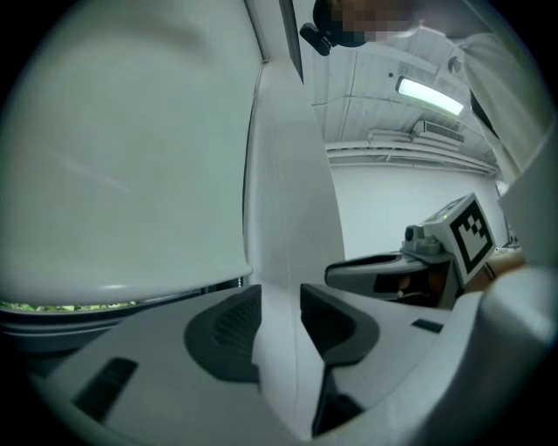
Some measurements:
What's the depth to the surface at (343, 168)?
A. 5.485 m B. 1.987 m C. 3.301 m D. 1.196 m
B
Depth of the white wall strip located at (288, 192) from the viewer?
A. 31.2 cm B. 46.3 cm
A
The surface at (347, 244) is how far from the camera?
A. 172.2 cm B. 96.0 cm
A
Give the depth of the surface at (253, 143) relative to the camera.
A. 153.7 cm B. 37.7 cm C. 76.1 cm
B
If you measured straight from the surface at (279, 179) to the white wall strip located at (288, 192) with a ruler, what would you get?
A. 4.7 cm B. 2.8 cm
A
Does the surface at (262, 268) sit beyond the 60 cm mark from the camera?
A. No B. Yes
A
